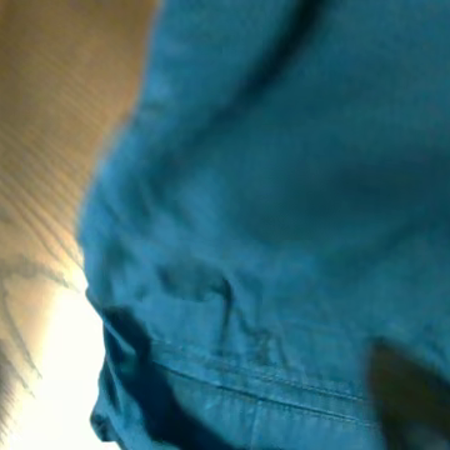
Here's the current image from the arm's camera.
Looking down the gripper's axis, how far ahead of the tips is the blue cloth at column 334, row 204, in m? 0.132 metres.
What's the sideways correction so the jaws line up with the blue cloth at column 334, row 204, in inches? Right: 3.3 inches.
